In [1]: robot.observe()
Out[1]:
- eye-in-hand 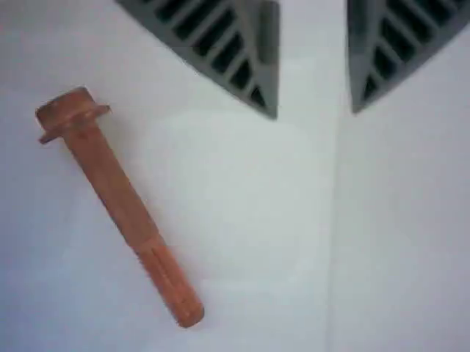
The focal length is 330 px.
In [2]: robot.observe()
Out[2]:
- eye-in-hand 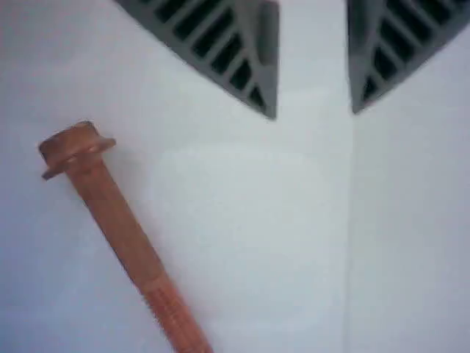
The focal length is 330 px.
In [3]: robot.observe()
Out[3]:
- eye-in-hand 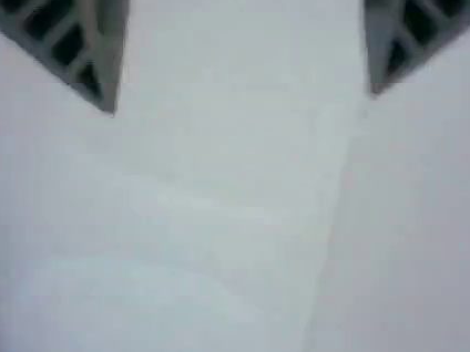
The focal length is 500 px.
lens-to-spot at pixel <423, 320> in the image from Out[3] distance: 22.4 centimetres.
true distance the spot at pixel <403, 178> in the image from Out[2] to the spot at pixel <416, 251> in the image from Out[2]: 4.5 centimetres.
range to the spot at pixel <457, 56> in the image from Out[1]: 22.3 centimetres.
